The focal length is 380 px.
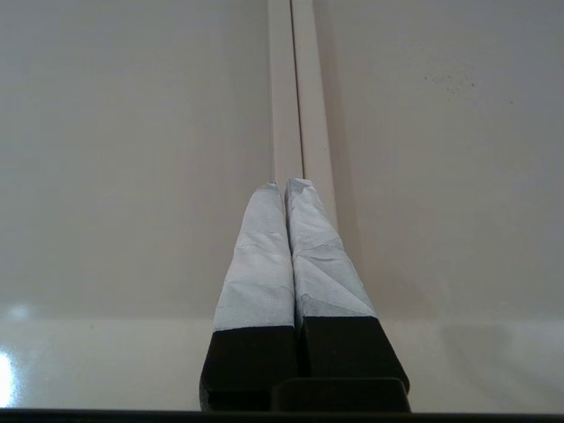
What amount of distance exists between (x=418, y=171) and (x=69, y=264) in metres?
0.160

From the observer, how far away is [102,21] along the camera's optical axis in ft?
0.683

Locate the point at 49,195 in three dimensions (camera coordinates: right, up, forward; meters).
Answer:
(-0.106, 0.007, 0.165)

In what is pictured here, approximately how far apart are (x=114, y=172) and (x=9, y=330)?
0.078 m

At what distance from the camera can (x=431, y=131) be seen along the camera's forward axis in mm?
191

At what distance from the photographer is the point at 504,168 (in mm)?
185

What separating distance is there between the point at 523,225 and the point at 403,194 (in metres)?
0.052

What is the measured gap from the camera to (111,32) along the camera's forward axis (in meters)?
0.205

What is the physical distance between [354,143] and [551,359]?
0.381ft

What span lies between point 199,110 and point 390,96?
0.097 meters

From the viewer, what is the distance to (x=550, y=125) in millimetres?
197

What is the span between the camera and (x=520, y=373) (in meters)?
0.148

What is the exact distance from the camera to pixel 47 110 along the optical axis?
0.598ft

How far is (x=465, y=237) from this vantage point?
17.0 cm

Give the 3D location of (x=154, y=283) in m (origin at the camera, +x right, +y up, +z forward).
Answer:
(-0.052, -0.030, 0.153)

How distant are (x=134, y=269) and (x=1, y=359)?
0.195 feet

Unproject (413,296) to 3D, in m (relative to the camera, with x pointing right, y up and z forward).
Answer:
(0.052, -0.034, 0.157)

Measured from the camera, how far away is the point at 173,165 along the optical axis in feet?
0.575
